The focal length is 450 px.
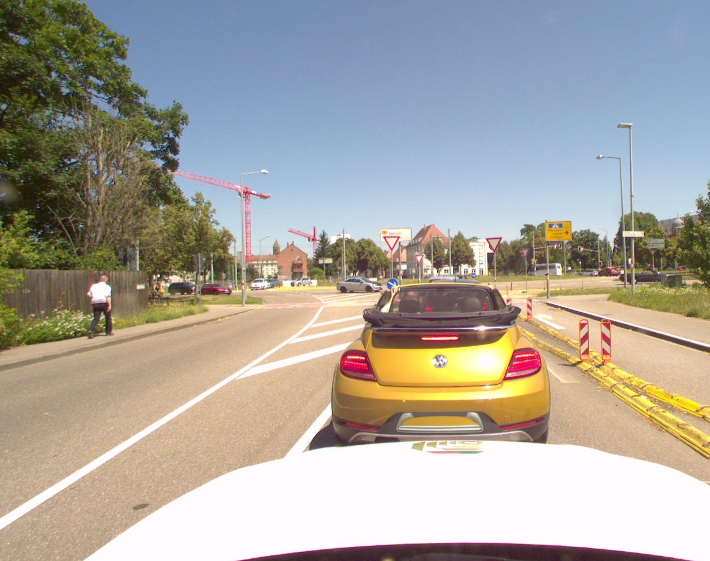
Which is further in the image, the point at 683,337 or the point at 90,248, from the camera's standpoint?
the point at 90,248

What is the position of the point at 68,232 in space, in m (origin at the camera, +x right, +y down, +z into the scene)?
(-10.94, -1.92, 20.42)

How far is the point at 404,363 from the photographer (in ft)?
11.4

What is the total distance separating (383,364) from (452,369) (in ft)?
1.80

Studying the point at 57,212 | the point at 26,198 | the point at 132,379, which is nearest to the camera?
the point at 132,379

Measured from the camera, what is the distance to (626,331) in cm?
1022

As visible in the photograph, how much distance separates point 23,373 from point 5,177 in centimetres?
1027

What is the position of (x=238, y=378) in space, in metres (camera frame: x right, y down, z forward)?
(-1.67, 1.49, 7.44)

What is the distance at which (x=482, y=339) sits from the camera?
11.3ft

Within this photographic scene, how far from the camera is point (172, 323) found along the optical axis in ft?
62.0

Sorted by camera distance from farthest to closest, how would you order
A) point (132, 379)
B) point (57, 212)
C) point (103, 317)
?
point (57, 212) → point (103, 317) → point (132, 379)

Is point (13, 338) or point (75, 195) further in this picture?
point (75, 195)

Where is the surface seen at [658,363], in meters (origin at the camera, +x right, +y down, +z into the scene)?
(5.01, 1.36, 6.54)

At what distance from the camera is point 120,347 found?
42.8ft

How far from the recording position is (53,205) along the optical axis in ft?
62.9

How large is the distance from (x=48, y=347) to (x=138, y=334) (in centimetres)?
237

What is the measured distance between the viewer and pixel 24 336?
13.7 meters

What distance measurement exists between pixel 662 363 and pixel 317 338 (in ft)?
25.7

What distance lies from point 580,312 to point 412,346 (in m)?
14.0

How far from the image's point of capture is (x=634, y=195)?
18.6 meters

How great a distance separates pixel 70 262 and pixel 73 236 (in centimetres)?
254

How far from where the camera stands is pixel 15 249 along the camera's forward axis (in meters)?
15.2
